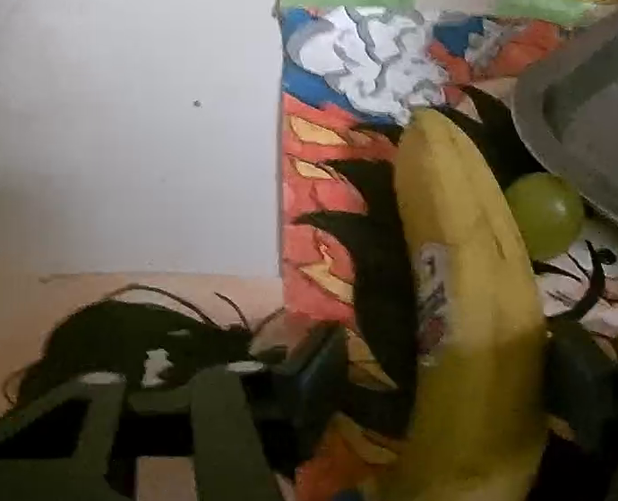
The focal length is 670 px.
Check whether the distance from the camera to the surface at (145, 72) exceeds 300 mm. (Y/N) N
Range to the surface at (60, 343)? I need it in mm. 165
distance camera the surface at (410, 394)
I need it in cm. 16
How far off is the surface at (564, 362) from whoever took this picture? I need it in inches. 5
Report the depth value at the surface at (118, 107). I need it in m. 0.21
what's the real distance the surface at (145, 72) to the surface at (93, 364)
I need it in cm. 11
